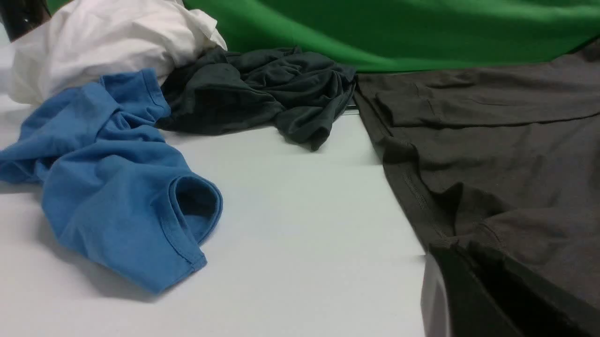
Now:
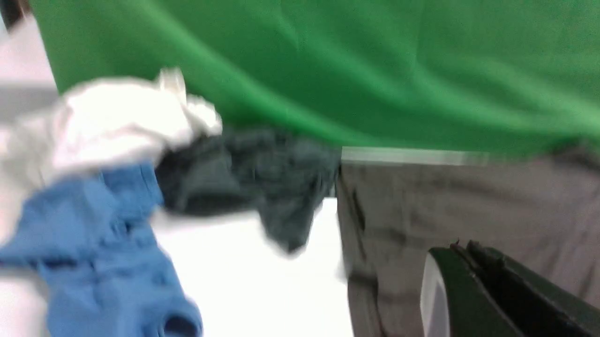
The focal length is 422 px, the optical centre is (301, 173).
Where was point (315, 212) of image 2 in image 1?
[336, 120]
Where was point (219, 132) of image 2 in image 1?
[224, 46]
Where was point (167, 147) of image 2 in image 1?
[169, 56]
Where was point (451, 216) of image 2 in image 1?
[488, 104]
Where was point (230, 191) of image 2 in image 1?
[238, 87]
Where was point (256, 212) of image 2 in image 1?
[272, 126]
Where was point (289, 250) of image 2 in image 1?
[313, 148]
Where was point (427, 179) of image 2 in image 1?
[453, 82]
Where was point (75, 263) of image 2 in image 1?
[73, 149]
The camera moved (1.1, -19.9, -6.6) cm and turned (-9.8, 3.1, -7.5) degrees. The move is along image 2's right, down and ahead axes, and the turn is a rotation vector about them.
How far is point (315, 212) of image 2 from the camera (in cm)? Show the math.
In image 1: (336, 120)
Lens distortion: small
With the camera's turn undone = (336, 120) rotated by (9.8, -3.1, 7.5) degrees = (326, 49)
Disparity in y = 49 - 212 = -163 px
Pixels from centre = 49 - 173 = -124 px
Depth = (focal length · move down - pixels from centre · move ahead) / disparity = (422 · (-19.9) - (-124) · (-6.6)) / (-163) = (-8397.8 - 818.4) / (-163) = -9216.2 / (-163) = 56.5 cm
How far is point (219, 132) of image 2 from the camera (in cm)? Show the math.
In image 1: (224, 46)
Lens distortion: small
With the camera's turn undone = (224, 46) rotated by (9.8, -3.1, 7.5) degrees = (217, -51)
Disparity in y = -51 - 132 = -183 px
Pixels from centre = -51 - 173 = -224 px
Depth = (focal length · move down - pixels from centre · move ahead) / disparity = (422 · (-19.9) - (-224) · (-6.6)) / (-183) = (-8397.8 - 1478.4) / (-183) = -9876.2 / (-183) = 54.0 cm
